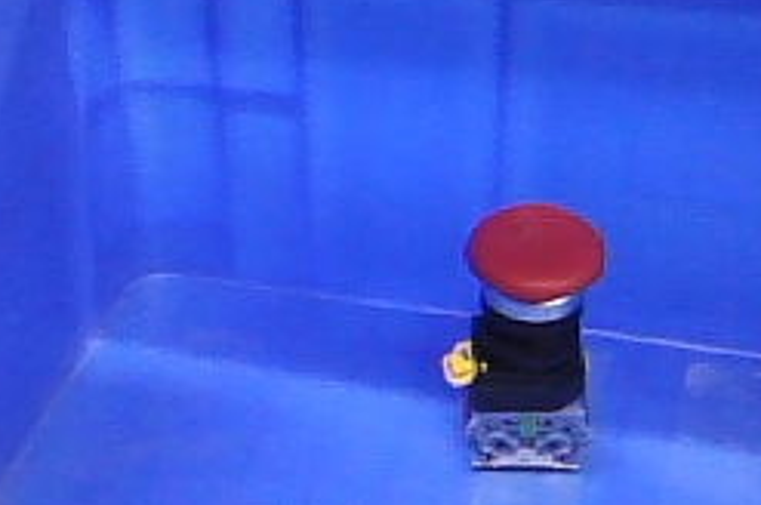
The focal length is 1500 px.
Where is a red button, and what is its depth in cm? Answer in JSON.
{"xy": [537, 254], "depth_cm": 40.2}
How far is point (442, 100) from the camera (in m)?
0.45
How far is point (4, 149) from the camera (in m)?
0.42
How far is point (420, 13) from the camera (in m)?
0.44
